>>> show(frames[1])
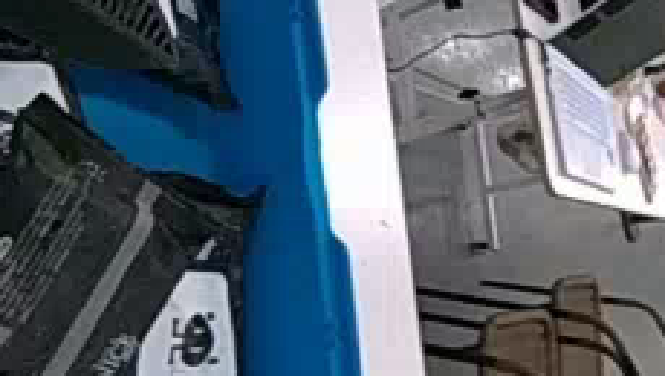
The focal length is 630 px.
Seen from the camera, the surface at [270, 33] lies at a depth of 36.2 cm.
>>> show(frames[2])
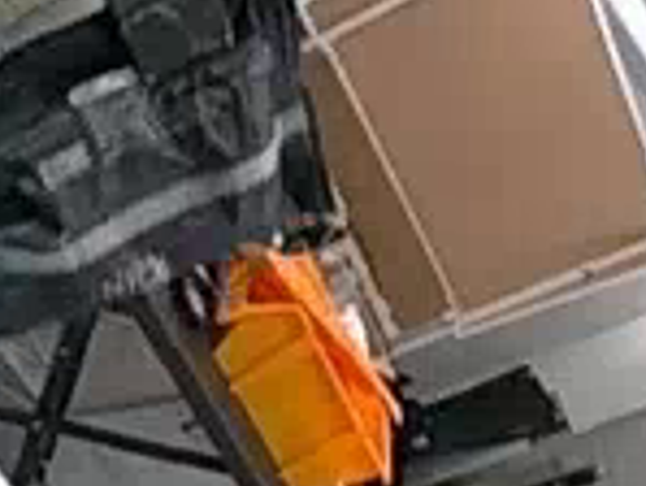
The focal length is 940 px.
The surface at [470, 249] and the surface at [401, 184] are 38.7 cm apart.
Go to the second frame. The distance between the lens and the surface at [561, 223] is 373.2 cm.
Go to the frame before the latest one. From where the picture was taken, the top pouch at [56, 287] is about 25.1 cm away.
